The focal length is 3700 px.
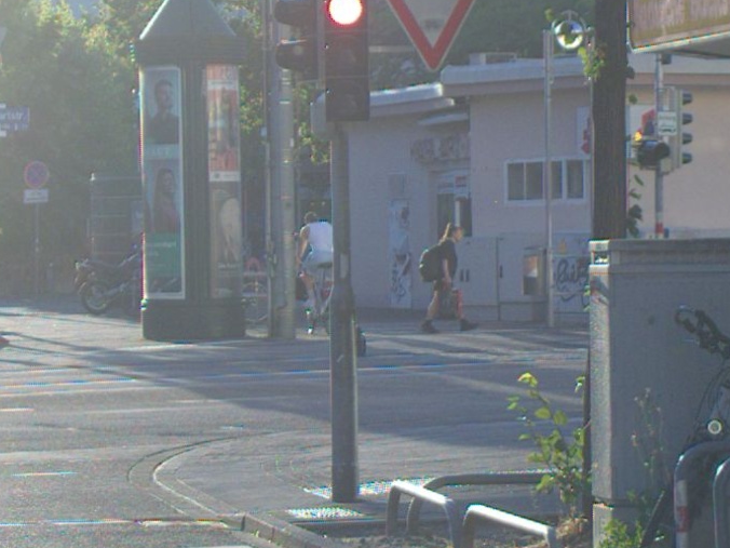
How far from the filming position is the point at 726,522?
15248 mm

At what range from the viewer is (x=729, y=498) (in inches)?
587

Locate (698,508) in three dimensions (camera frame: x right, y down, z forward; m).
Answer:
(1.30, 0.91, 14.47)

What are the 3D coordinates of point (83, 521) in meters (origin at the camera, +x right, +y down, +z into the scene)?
(-1.62, 1.41, 21.28)

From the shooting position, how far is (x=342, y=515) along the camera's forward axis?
2065 centimetres

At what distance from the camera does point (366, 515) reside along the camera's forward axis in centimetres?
2056

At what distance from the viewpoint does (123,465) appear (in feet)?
85.5

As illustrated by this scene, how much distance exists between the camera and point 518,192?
59.0 m

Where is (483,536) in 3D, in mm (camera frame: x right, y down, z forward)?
(620, 1368, 19470)

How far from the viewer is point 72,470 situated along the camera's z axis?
83.2 feet

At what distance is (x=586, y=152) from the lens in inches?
2259

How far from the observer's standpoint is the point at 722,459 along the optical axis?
14.5 m
